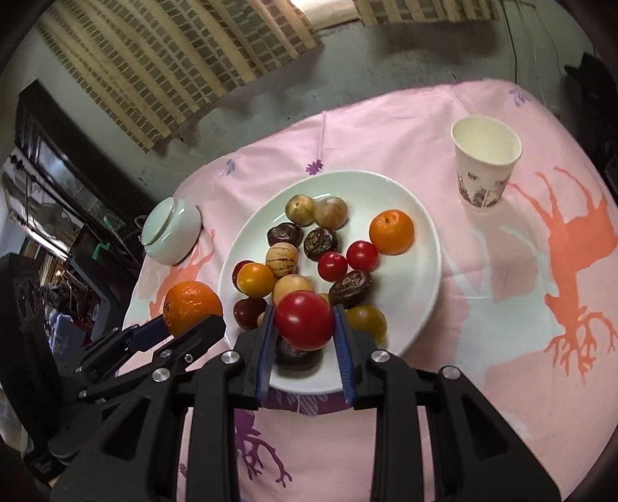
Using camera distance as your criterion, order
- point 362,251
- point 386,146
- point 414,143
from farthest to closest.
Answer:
1. point 386,146
2. point 414,143
3. point 362,251

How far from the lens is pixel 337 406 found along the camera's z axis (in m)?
0.188

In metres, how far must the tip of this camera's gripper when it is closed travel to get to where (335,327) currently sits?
0.021

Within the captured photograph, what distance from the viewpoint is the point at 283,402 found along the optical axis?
0.695ft

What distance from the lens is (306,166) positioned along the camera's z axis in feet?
1.178

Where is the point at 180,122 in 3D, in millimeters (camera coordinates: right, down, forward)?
(-530, -547, 791)

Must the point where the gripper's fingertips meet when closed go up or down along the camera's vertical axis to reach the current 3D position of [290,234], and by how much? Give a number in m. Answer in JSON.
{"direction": "up", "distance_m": 0.058}

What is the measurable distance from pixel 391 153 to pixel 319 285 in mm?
204

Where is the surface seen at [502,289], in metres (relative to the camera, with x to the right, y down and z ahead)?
(0.179, 0.034, 0.160)

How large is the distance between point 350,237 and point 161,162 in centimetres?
124.2

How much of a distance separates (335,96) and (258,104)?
305 millimetres

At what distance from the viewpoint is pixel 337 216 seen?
10.33 inches

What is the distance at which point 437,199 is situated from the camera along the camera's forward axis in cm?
23.6

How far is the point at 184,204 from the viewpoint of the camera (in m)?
0.410

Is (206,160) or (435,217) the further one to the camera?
(206,160)

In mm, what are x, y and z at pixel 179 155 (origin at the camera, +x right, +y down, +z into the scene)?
(-649, -497, 1015)

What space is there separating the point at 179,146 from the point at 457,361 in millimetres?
1276

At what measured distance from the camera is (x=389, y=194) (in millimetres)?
245

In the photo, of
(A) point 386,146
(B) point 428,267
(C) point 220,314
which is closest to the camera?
(C) point 220,314

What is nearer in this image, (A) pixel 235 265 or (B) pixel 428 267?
(B) pixel 428 267

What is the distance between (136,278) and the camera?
1.511 metres

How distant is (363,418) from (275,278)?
0.170 meters

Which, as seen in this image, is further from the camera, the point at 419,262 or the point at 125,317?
the point at 125,317

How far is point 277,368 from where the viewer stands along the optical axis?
0.699ft

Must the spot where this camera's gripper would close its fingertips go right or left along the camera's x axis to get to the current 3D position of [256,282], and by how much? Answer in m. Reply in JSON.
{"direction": "left", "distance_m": 0.051}

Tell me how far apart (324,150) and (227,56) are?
49.3 centimetres

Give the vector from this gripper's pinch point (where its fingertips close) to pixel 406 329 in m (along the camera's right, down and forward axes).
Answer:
(0.082, 0.027, 0.049)
